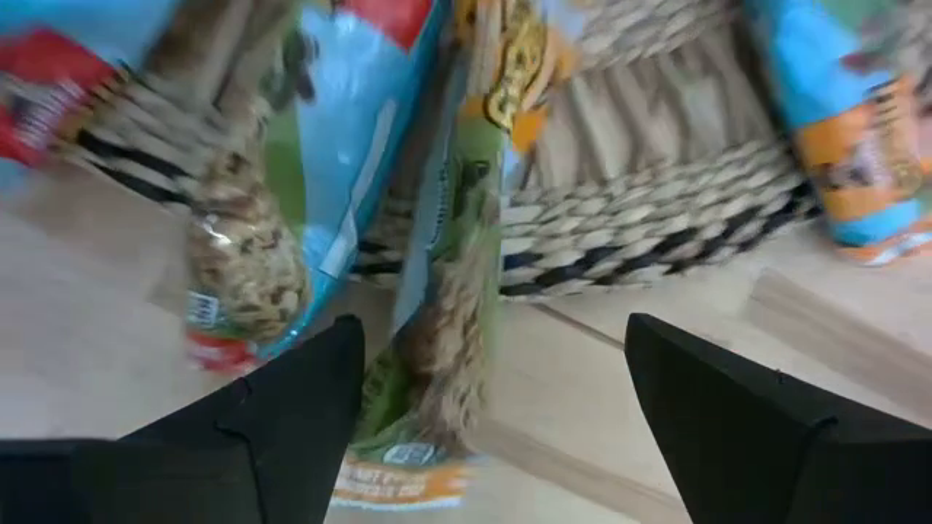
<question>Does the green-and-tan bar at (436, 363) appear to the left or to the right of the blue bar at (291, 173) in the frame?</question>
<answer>right</answer>
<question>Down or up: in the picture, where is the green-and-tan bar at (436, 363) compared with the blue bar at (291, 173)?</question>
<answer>down</answer>
